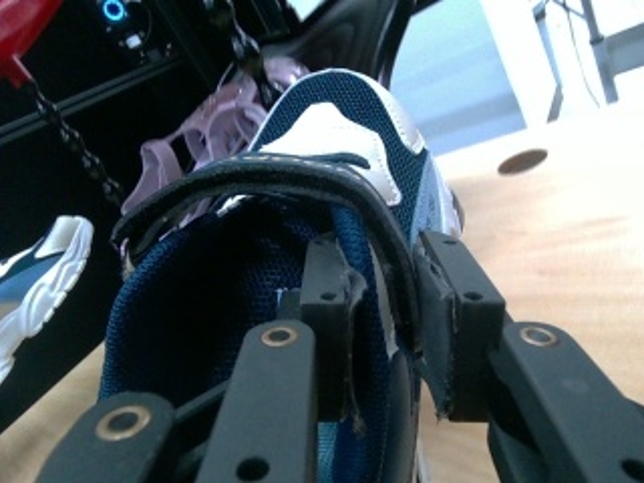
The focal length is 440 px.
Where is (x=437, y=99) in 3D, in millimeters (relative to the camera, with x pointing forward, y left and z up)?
(1713, -462, 565)

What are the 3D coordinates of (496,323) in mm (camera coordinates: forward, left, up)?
(74, -30, -14)

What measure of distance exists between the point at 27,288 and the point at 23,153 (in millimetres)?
941

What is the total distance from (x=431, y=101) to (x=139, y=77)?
106.5 centimetres

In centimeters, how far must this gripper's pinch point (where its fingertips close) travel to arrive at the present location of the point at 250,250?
4.3

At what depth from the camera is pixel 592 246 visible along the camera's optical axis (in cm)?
27.7

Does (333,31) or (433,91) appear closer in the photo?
(333,31)

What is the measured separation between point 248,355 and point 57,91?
1.469 meters

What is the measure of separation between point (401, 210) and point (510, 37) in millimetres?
1799

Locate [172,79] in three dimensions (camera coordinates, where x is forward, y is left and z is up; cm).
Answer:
(149.7, 50.3, 54.7)

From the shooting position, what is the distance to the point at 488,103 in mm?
1645

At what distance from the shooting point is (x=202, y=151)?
1.482 ft

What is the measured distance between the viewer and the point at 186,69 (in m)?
1.543

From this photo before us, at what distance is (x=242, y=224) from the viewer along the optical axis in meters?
0.134

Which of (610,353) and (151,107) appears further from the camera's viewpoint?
(151,107)

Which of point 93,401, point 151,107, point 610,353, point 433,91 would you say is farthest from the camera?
point 433,91

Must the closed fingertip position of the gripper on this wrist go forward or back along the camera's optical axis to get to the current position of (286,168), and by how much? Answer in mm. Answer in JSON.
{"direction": "back", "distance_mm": 19}

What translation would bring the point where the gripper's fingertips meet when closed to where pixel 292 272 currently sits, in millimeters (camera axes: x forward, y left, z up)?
(23, 24, -3)

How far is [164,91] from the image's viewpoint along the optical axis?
148.5 centimetres

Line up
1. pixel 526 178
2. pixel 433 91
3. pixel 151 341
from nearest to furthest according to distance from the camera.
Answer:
pixel 151 341
pixel 526 178
pixel 433 91

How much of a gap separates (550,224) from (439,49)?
1487 millimetres

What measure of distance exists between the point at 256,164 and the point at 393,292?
4.1 centimetres

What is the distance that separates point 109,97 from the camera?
4.317 feet

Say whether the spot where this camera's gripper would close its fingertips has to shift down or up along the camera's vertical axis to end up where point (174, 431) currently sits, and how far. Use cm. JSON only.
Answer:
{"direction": "down", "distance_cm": 1.9}

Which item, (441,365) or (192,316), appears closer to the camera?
(441,365)

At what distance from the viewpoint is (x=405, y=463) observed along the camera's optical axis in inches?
3.81

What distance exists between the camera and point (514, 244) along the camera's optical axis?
32.3cm
